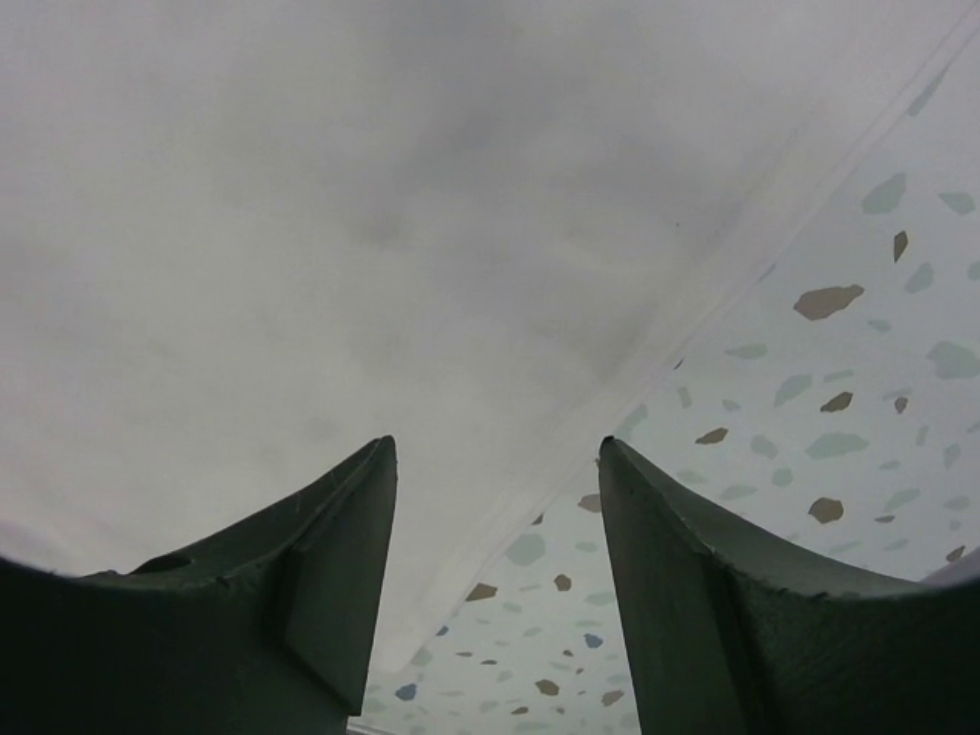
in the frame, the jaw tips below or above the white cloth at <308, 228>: Below.
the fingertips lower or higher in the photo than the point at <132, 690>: Higher.
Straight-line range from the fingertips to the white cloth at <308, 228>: 95 mm.
